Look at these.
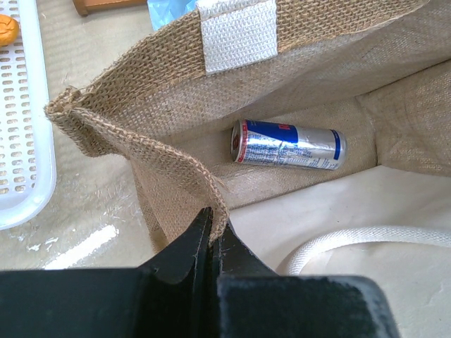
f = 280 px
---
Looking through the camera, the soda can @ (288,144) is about 31.4 centimeters away.
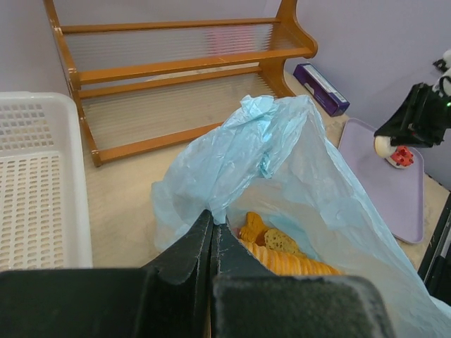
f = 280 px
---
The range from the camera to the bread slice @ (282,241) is 42.8 centimeters.
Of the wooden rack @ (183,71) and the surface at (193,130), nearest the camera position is the wooden rack @ (183,71).
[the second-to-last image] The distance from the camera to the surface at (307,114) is 38.5 centimeters.
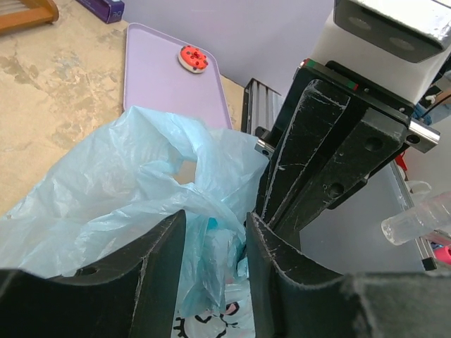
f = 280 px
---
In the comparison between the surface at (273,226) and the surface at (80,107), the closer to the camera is the surface at (273,226).
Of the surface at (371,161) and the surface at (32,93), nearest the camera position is the surface at (371,161).
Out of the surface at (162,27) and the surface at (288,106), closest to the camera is the surface at (288,106).
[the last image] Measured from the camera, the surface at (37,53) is 44.1 centimeters away.
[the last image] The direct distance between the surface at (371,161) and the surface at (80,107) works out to 43.0 centimeters.
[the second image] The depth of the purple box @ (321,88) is 75.3 centimeters.
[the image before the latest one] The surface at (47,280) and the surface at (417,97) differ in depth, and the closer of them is the surface at (47,280).
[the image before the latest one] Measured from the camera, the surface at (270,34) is 66.5 centimeters away.
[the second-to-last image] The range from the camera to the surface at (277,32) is 65.8 centimeters.
